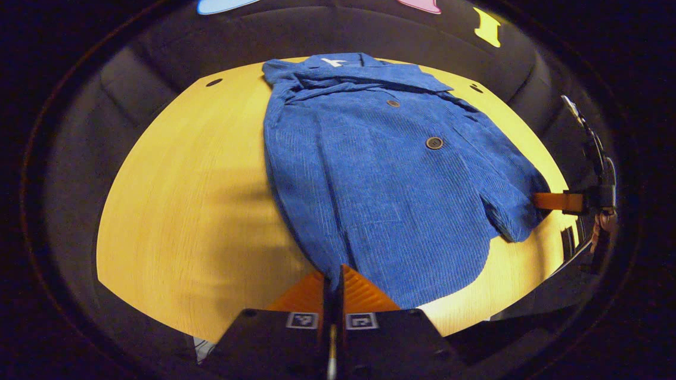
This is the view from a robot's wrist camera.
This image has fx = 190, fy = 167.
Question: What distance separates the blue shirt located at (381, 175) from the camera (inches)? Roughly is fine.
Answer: Approx. 7 in

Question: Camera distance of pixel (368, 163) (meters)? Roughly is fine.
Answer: Approx. 0.19 m

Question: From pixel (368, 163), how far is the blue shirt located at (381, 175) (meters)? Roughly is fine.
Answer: Approx. 0.02 m

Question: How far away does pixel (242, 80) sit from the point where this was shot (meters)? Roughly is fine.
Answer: Approx. 0.37 m

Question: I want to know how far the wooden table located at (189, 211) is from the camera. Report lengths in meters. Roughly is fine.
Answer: Approx. 0.17 m

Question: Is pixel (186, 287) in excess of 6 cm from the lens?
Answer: Yep

